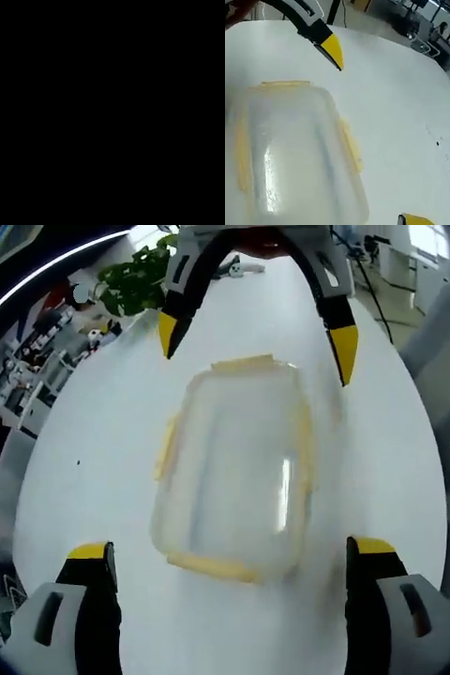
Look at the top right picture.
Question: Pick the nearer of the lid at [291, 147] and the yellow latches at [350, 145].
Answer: The lid.

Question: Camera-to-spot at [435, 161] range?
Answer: 0.324 m.

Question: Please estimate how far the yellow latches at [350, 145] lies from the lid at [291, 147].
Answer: 0.094 m.

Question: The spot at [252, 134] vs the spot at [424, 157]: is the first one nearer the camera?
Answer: Yes.

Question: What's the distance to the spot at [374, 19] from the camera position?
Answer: 3.481 m.

